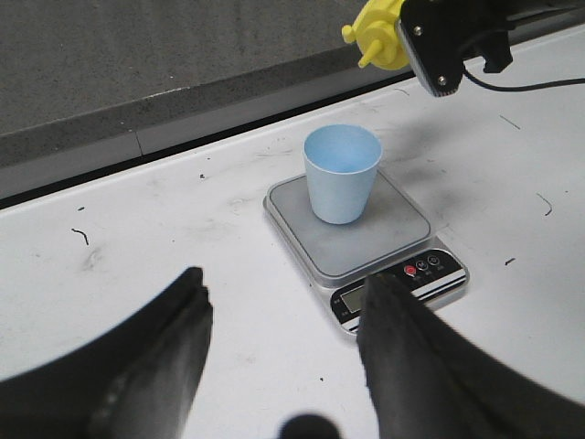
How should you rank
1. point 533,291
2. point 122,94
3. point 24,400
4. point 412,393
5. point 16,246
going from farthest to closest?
point 122,94 → point 16,246 → point 533,291 → point 412,393 → point 24,400

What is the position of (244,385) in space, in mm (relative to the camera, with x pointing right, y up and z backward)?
(-41, -159, -385)

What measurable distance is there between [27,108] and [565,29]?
0.92m

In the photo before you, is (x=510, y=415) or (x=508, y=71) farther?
(x=508, y=71)

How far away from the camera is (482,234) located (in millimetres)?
502

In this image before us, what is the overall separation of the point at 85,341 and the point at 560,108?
0.70 metres

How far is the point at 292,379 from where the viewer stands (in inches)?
15.28

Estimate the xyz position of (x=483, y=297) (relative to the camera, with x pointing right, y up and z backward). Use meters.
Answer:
(0.187, -0.097, -0.444)

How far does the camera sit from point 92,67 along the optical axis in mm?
583

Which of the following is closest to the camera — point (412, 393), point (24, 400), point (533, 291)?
point (24, 400)

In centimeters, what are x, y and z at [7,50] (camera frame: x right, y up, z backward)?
(-38.9, 20.2, -61.6)

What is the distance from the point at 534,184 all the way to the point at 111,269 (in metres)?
0.51

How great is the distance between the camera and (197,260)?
0.48 metres

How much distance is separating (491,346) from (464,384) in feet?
1.26

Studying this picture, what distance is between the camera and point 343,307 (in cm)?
41.1

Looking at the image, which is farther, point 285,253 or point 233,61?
point 233,61

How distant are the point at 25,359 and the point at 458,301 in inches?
15.96

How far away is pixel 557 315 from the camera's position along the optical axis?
0.43m

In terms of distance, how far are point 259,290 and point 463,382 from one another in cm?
39.0

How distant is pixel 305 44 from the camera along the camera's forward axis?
0.62m

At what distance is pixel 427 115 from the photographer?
0.67 metres

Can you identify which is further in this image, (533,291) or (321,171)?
(533,291)

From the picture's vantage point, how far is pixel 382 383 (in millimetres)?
106
